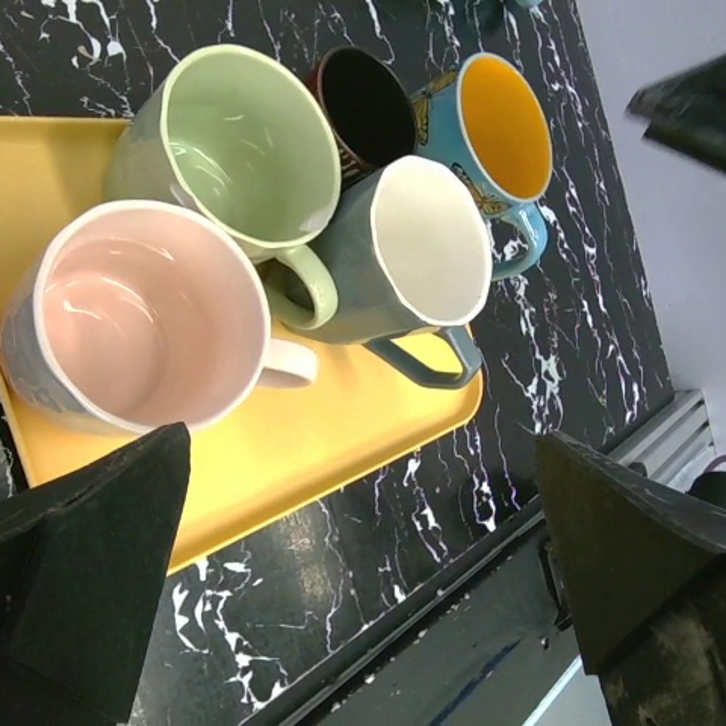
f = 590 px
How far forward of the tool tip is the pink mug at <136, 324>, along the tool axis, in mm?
Something like 121 mm.
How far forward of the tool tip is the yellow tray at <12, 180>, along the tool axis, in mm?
Something like 154 mm.
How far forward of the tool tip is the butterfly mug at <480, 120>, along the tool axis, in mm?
Something like 276 mm.
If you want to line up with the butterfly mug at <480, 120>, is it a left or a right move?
It's right for the butterfly mug at <480, 120>.
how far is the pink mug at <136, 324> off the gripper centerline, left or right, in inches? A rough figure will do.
Looks like 5 in left.
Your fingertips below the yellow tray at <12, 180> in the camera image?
Yes.
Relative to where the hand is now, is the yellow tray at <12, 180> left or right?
That's left.
